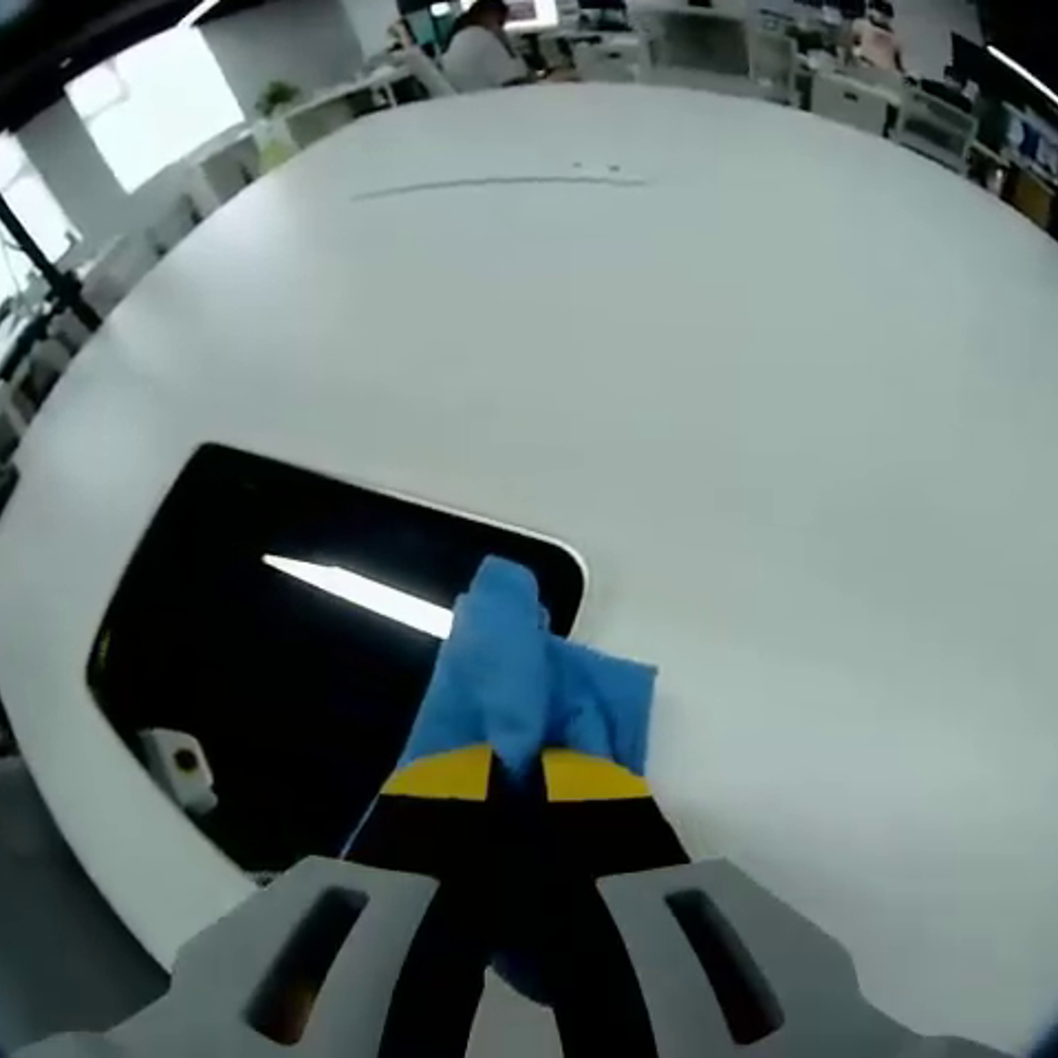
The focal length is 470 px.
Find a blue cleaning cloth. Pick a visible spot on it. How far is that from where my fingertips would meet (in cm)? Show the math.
Where the fingertips would meet: at (533, 729), depth: about 12.8 cm
Blue cleaning cloth: at (519, 688), depth: about 10.9 cm
Forward = object depth - fingertip depth = 10.9 - 12.8 = -1.9 cm
Right of the fingertips: about -0.5 cm
Down from the fingertips: about -1.9 cm
Distance = sqrt(forward^2 + right^2 + down^2) = sqrt((-1.9)^2 + (-0.5)^2 + (-1.9)^2) = 2.7 cm
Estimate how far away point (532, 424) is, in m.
0.19
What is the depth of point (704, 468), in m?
0.16
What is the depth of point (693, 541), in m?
0.15
